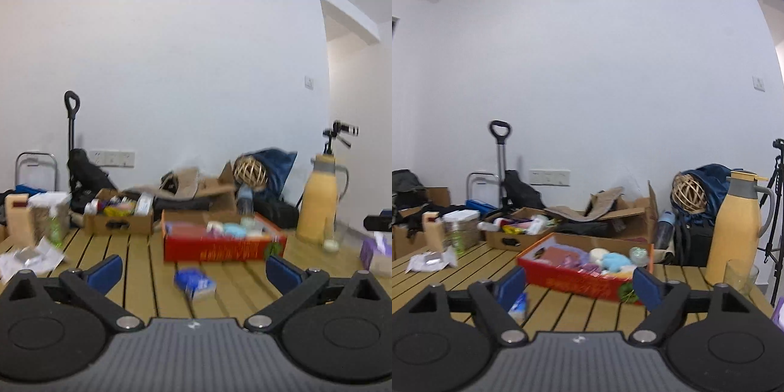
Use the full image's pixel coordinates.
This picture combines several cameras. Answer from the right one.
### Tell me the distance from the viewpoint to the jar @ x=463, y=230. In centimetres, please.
approximately 69.2 centimetres

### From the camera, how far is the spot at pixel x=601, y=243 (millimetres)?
approximately 672 millimetres

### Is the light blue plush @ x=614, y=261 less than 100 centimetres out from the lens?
yes

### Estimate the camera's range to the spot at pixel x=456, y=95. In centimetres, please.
approximately 135.2 centimetres

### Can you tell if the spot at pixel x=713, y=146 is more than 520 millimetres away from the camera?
yes

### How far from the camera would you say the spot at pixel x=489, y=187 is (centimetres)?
approximately 139.4 centimetres

